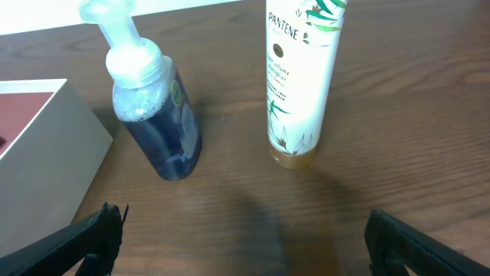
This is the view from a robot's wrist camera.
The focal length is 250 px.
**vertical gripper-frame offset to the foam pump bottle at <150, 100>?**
0.7 inches up

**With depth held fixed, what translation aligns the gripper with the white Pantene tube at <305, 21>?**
1.3 inches right, then 2.8 inches up

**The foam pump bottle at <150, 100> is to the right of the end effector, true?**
no

